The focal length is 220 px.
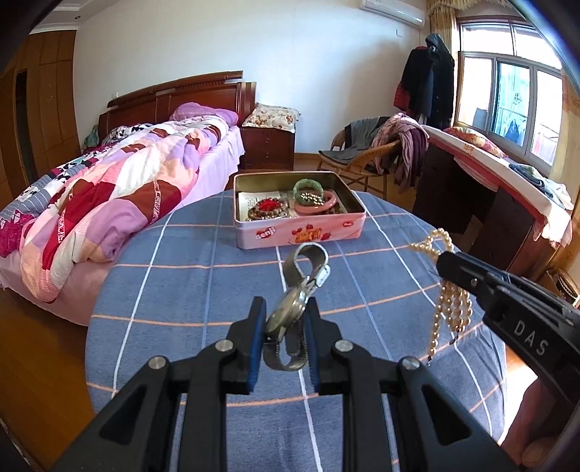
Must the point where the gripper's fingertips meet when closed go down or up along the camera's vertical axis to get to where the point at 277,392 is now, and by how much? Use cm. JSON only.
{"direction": "down", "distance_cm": 9.3}

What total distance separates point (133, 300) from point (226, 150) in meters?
1.470

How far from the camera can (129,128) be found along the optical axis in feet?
5.136

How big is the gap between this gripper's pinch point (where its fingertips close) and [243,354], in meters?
0.057

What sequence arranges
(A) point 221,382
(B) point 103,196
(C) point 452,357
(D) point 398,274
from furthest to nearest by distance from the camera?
(B) point 103,196
(D) point 398,274
(C) point 452,357
(A) point 221,382

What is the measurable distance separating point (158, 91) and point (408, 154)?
2.528 m

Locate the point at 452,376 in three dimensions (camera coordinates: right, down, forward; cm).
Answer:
(18.0, 13.7, 15.3)

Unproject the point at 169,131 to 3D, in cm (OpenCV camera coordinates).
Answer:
(-88.4, -89.9, 138.8)

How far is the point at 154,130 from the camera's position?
4.377 feet

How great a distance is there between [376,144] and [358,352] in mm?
1289

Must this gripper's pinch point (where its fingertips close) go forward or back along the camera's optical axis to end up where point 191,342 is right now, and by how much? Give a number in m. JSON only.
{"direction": "forward", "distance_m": 0.067}

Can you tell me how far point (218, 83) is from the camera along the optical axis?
1.774m

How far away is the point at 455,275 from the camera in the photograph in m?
0.110

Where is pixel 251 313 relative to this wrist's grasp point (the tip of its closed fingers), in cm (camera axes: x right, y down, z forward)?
(-1.5, -0.3, -3.0)

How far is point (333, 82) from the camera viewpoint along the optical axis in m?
1.871

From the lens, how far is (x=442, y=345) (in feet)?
0.611

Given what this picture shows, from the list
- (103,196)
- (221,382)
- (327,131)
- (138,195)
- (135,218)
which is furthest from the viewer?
(327,131)

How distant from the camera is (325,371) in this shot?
2.73 inches

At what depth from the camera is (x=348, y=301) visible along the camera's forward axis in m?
0.250

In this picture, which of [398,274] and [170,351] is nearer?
[170,351]

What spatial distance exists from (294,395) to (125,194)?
2.730 ft

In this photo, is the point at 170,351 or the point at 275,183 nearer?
the point at 170,351

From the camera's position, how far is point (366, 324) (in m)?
0.223

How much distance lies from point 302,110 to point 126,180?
2039mm

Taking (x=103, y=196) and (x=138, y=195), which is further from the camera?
(x=103, y=196)

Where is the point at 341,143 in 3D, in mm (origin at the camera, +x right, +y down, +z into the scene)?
(426, -753, 1460)

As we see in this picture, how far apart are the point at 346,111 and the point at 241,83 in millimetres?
1175
